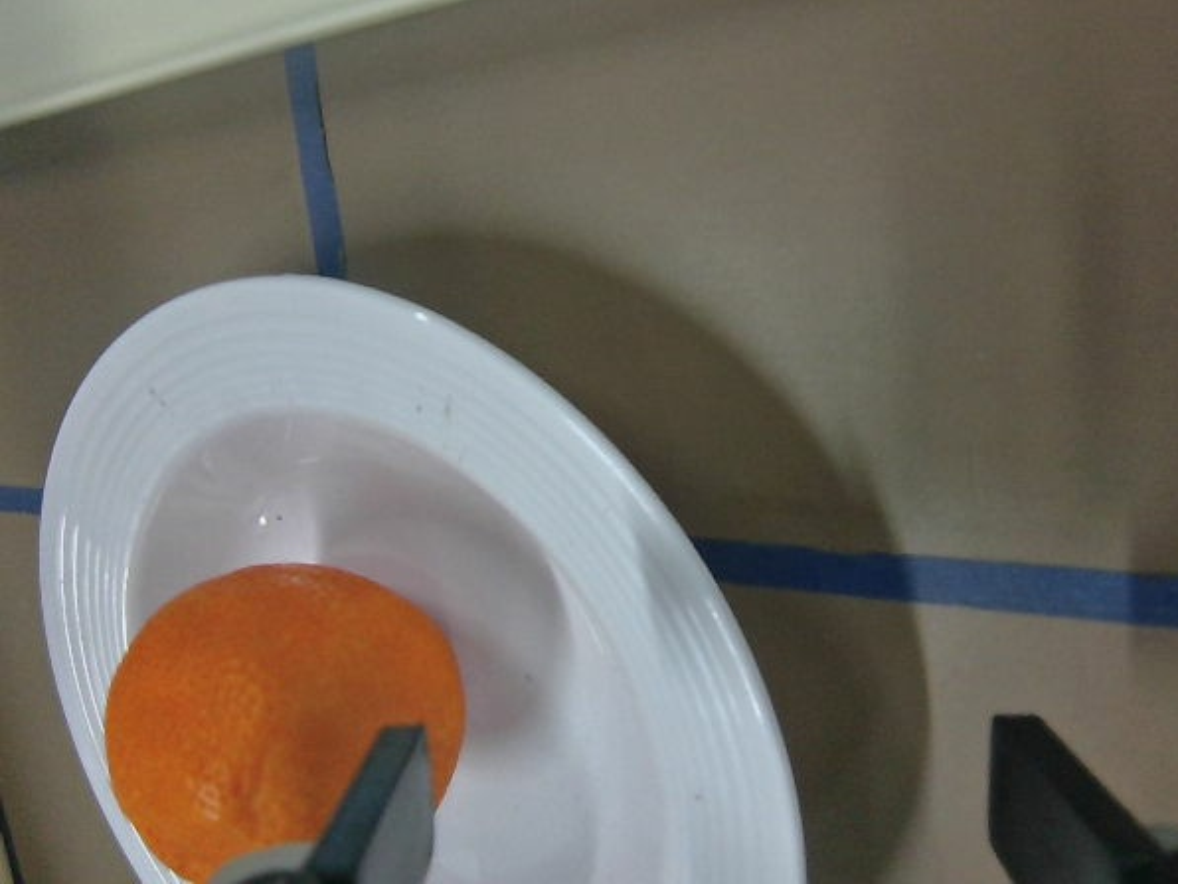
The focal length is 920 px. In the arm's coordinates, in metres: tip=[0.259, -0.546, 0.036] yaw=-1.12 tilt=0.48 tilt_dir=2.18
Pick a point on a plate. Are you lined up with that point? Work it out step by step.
Plate: at (291, 418)
Going straight down, the gripper lands at: (726, 712)
Error right in the image ≈ -0.106 m
Error up in the image ≈ 0.047 m
Image right, in the arm's axes = (cos(yaw), sin(yaw)) = (cos(-1.12), sin(-1.12)) = (0.436, -0.900)
Image up, in the arm's axes = (-sin(yaw), cos(yaw)) = (0.900, 0.436)
Move = error right · image right + error up · image up = -0.106 · (0.436, -0.900) + 0.047 · (0.900, 0.436) = (-0.004, 0.116) m
Goal = tip + move = (0.259, -0.546) + (-0.004, 0.116) = (0.255, -0.430) m
Distance to move = √((-0.004)² + 0.116²) = 0.116 m
Lined up (within 0.02 m)? 0.116 ≥ 0.02, so no
